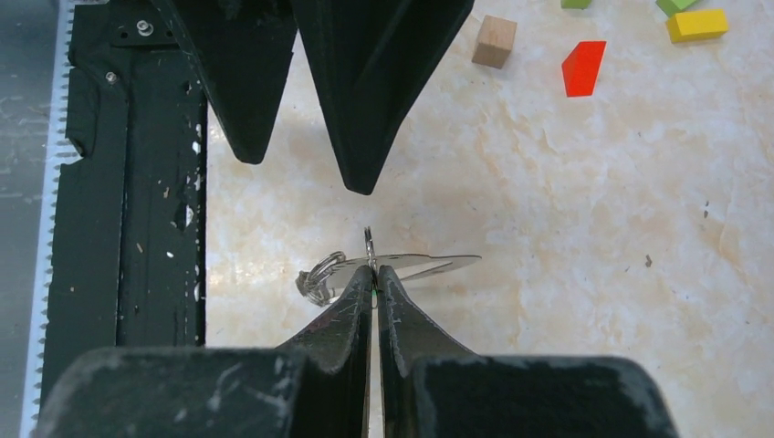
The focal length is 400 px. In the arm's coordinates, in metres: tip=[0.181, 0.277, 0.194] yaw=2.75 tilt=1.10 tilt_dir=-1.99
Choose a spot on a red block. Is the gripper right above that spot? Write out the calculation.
Red block: at (581, 64)
Where the gripper would land: (365, 296)
Offset right in the picture: about 0.192 m
Offset up in the picture: about 0.207 m
Picture right, in the arm's axes = (cos(yaw), sin(yaw)) = (cos(2.75), sin(2.75)) = (-0.924, 0.382)
Picture up, in the arm's axes = (-sin(yaw), cos(yaw)) = (-0.382, -0.924)
Move = offset right * picture right + offset up * picture up = 0.192 * (-0.924, 0.382) + 0.207 * (-0.382, -0.924) = (-0.256, -0.118) m
Target = tip + move = (0.181, 0.277) + (-0.256, -0.118) = (-0.075, 0.159) m
Distance to move = sqrt((-0.256)^2 + (-0.118)^2) = 0.282 m
Lined up (within 0.02 m)? 0.282 >= 0.02, so no
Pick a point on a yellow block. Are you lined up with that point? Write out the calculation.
Yellow block: at (697, 25)
Where the gripper would land: (365, 296)
Offset right in the picture: about 0.317 m
Offset up in the picture: about 0.261 m
Picture right, in the arm's axes = (cos(yaw), sin(yaw)) = (cos(2.75), sin(2.75)) = (-0.924, 0.382)
Picture up, in the arm's axes = (-sin(yaw), cos(yaw)) = (-0.382, -0.924)
Move = offset right * picture right + offset up * picture up = 0.317 * (-0.924, 0.382) + 0.261 * (-0.382, -0.924) = (-0.393, -0.120) m
Target = tip + move = (0.181, 0.277) + (-0.393, -0.120) = (-0.212, 0.157) m
Distance to move = sqrt((-0.393)^2 + (-0.120)^2) = 0.411 m
Lined up (within 0.02 m)? 0.411 >= 0.02, so no
